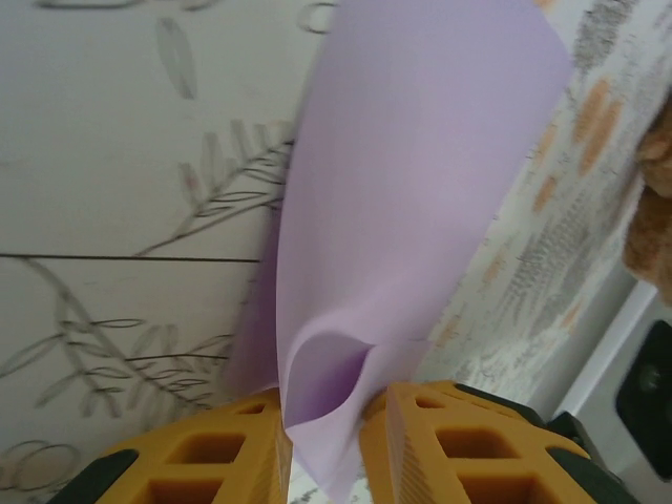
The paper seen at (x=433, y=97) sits 3.7 inches from the camera.
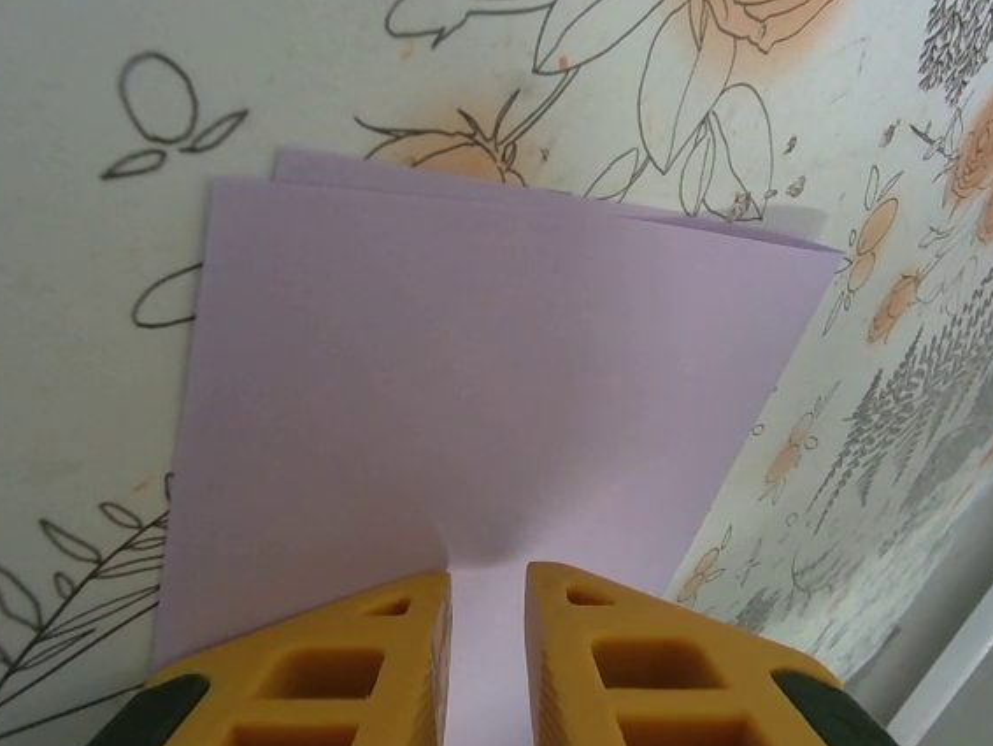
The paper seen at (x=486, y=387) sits 3.1 inches from the camera.
